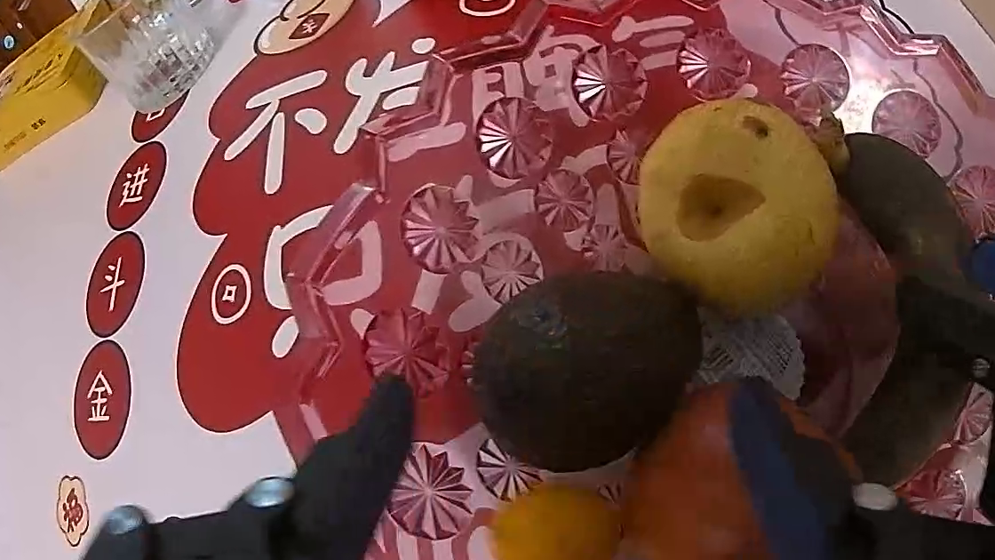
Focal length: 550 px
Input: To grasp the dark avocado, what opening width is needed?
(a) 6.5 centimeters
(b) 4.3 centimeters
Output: a
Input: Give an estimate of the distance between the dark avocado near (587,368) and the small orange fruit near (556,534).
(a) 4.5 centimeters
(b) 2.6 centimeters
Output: a
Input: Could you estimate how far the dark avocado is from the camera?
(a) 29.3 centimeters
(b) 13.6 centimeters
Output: b
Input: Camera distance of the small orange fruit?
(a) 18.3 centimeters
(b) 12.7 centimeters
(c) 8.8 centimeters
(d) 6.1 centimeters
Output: b
